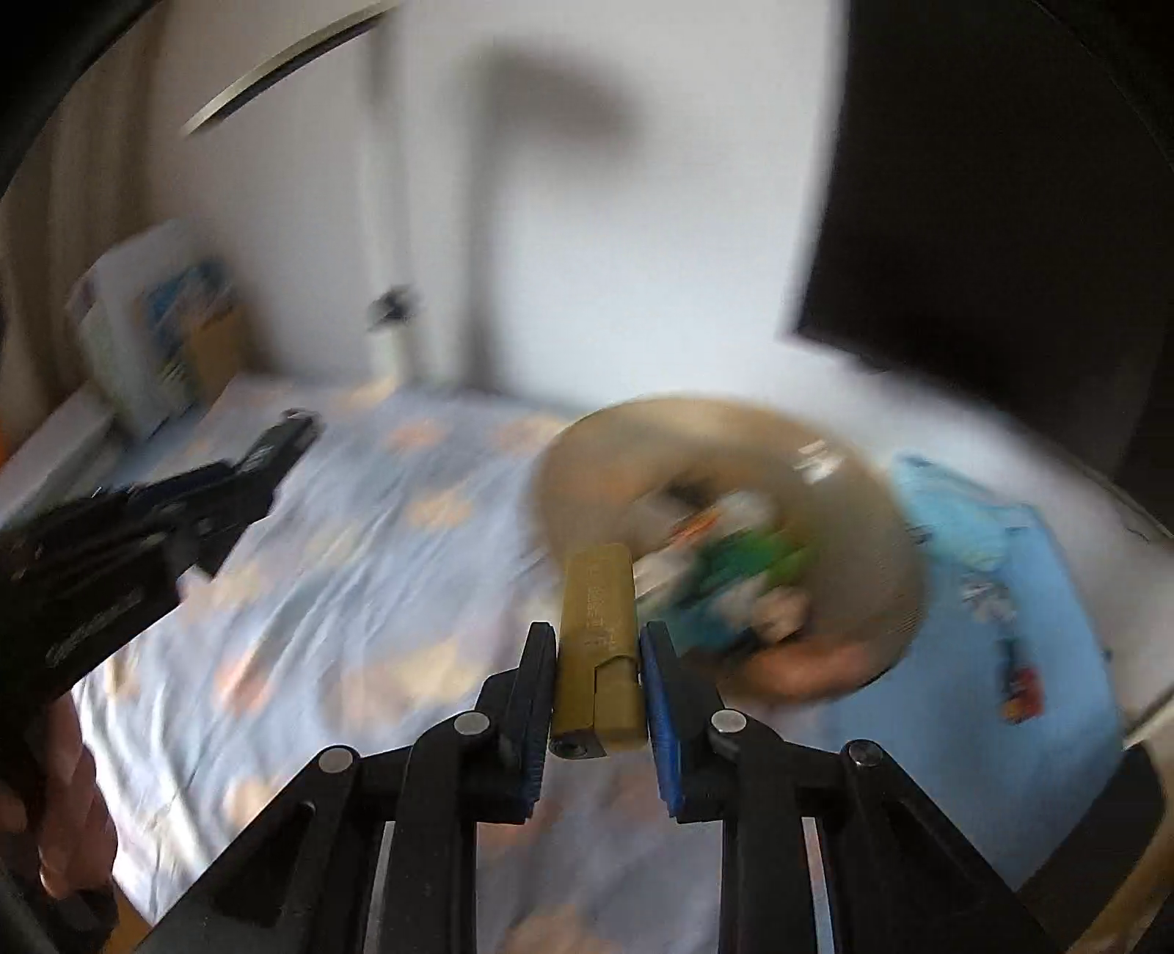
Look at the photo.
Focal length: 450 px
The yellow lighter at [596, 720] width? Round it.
2 centimeters.

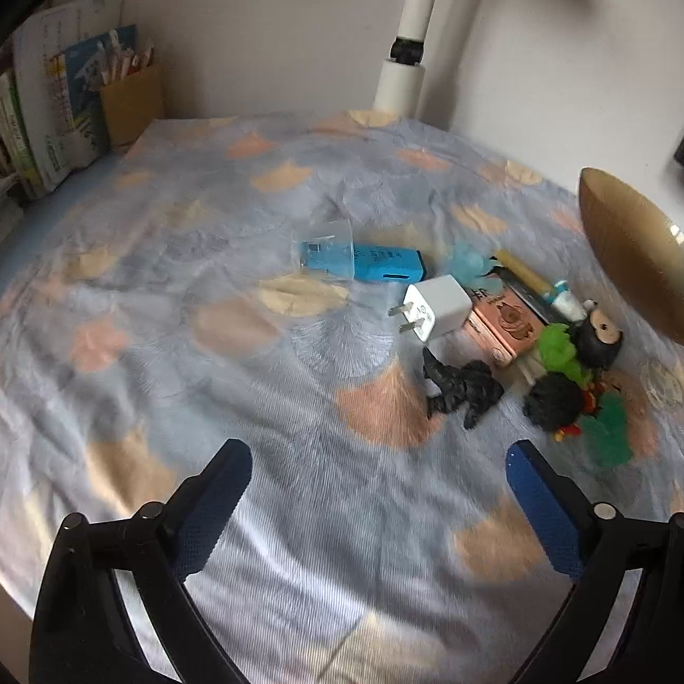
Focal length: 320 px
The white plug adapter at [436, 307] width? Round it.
4 centimeters.

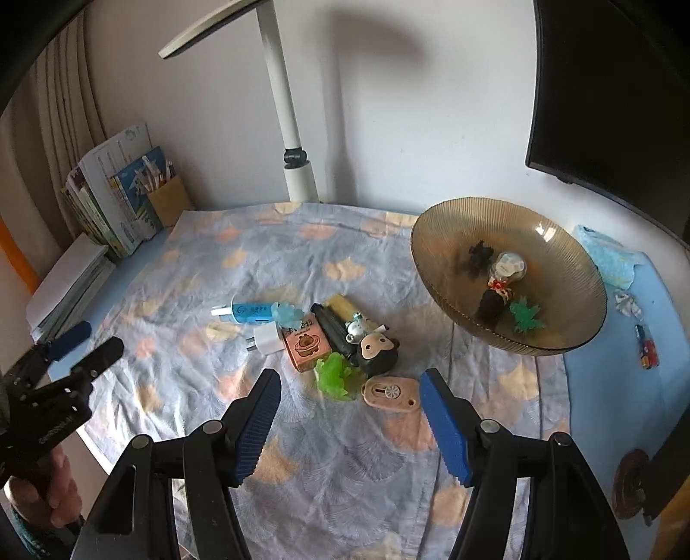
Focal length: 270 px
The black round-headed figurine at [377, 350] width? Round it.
4 centimeters.

